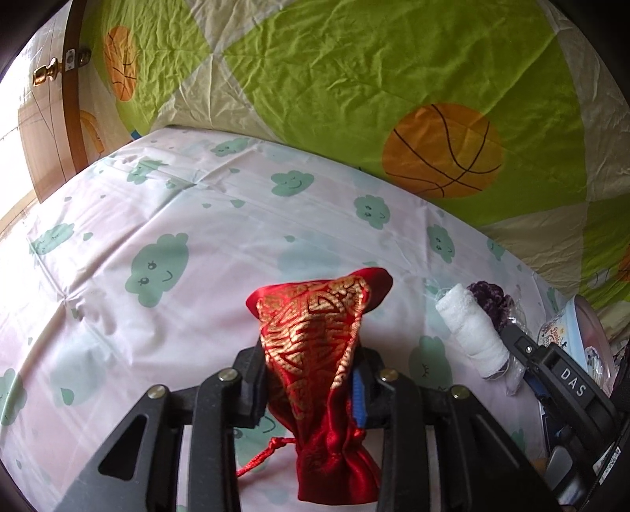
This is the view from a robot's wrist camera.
point x=419, y=260/point x=222, y=329 closer to camera = Point x=222, y=329
measured depth of point x=339, y=220 = 23.1 centimetres
range delta point x=475, y=236 minus point x=247, y=316 = 13.9 centimetres
Distance (point x=419, y=260, point x=222, y=329) = 18.6 centimetres
